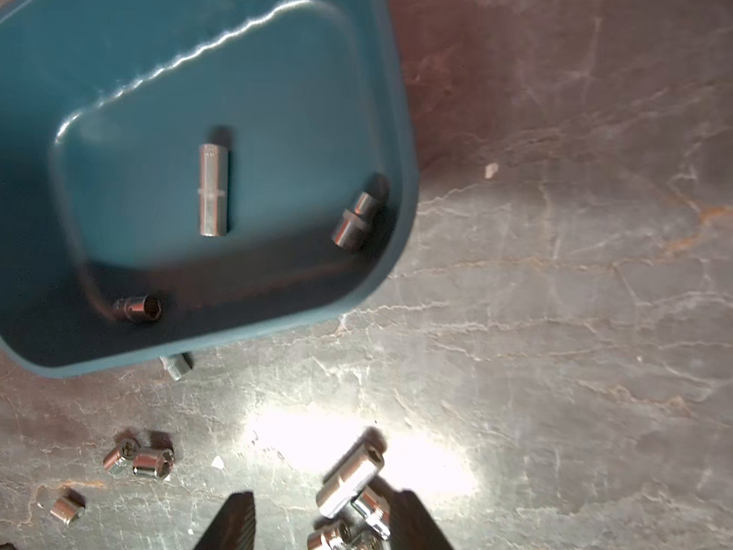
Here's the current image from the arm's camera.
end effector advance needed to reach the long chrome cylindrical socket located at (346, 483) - 3 in
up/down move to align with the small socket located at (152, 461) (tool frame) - 5 in down
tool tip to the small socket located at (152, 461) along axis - 5 in
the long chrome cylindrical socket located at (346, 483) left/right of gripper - right
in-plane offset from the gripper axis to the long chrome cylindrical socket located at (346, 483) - 1 in to the right; 4 in down
